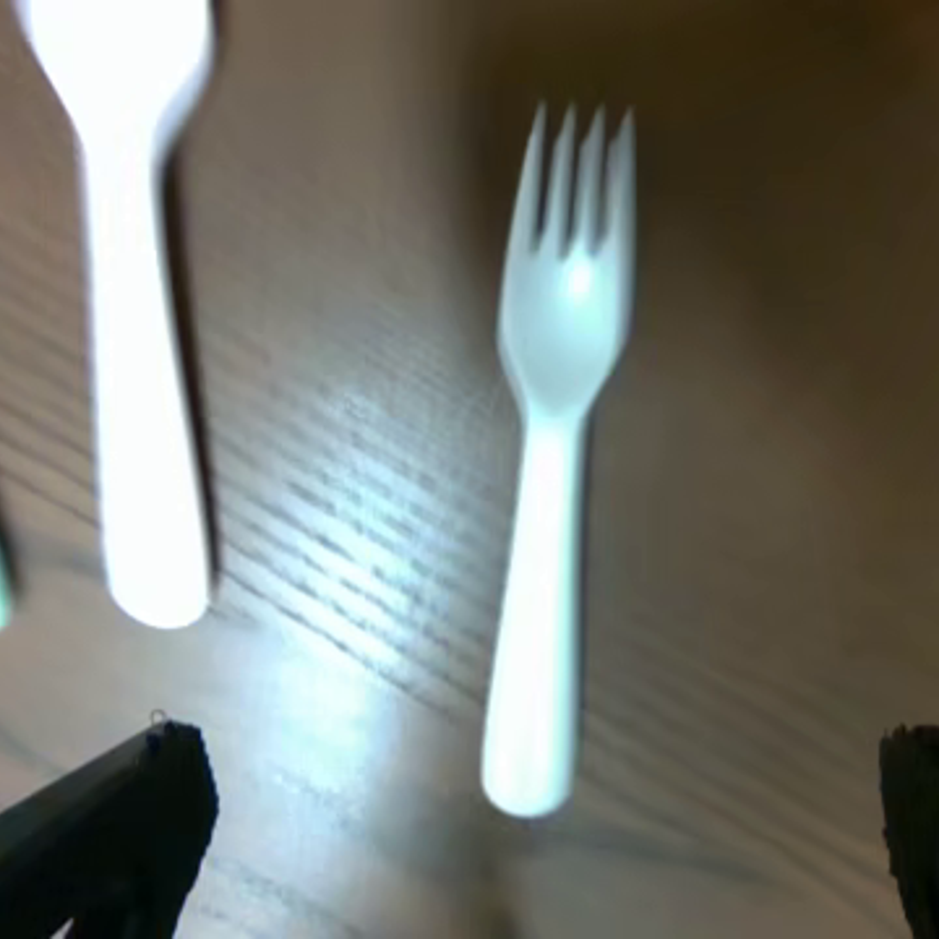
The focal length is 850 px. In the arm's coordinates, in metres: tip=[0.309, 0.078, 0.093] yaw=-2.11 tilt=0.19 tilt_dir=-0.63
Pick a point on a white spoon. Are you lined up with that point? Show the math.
White spoon: at (123, 50)
Where the gripper would land: (526, 499)
Offset right in the picture: about -0.079 m
Offset up in the picture: about 0.093 m
Picture right, in the arm's axes = (cos(yaw), sin(yaw)) = (cos(-2.11), sin(-2.11)) = (-0.513, -0.858)
Picture up, in the arm's axes = (-sin(yaw), cos(yaw)) = (0.858, -0.513)
Move = offset right * picture right + offset up * picture up = -0.079 * (-0.513, -0.858) + 0.093 * (0.858, -0.513) = (0.120, 0.020) m
Goal = tip + move = (0.309, 0.078) + (0.120, 0.020) = (0.429, 0.098) m
Distance to move = sqrt(0.120^2 + 0.020^2) = 0.122 m
Lined up (within 0.02 m)? 0.122 >= 0.02, so no
